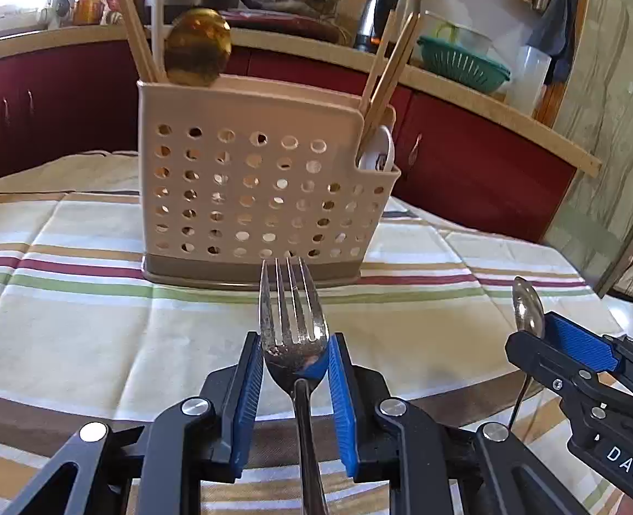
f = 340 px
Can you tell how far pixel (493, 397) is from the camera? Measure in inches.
8.8 in
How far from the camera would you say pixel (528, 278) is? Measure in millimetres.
396 mm
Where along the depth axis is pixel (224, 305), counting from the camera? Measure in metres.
0.236 m
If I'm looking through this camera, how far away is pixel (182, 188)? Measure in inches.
7.8 in
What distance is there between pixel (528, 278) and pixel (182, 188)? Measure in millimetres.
430 mm
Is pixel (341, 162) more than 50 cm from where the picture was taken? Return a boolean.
false
